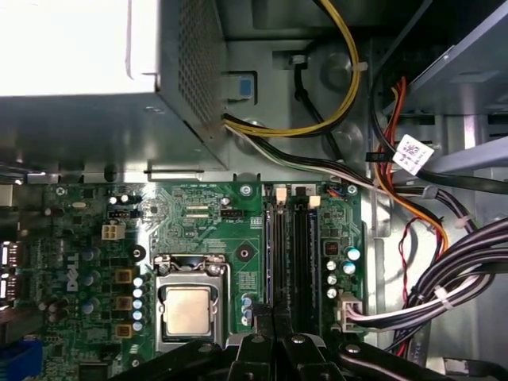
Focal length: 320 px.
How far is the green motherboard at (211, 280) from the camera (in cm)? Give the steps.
Actual span ≈ 23.2 cm
Edge pixels: (27, 283), (362, 279)
Apparent span = √((362 - 27)² + (283 - 279)²) = 335 px
Distance from the camera = focal length · actual span / apparent span = 320 · 23.2 / 335 = 22.2 cm
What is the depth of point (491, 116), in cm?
22.0
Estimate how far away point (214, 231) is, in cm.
21.7
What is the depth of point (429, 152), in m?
0.128
